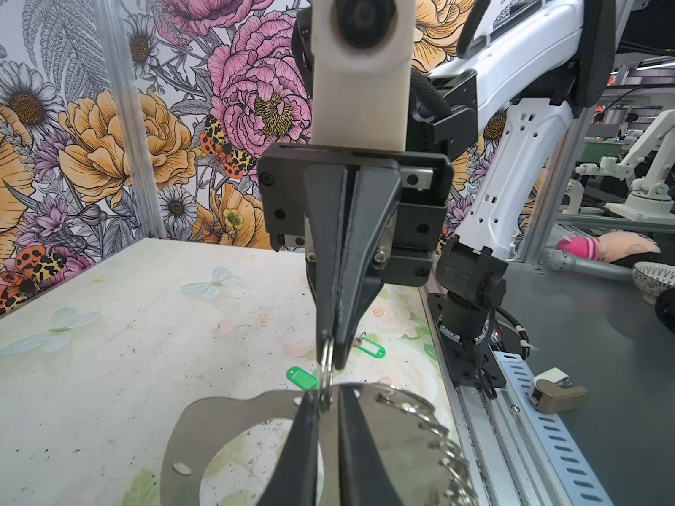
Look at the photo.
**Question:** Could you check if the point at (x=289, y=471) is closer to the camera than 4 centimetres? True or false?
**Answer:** False.

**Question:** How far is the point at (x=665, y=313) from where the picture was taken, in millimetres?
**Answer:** 520 millimetres.

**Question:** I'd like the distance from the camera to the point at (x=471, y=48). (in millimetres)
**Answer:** 301 millimetres.

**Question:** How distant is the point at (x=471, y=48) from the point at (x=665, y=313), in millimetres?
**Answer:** 578 millimetres.

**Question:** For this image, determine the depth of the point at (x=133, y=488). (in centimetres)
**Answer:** 27.4 centimetres.

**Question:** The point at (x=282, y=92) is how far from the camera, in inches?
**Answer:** 25.8 inches.

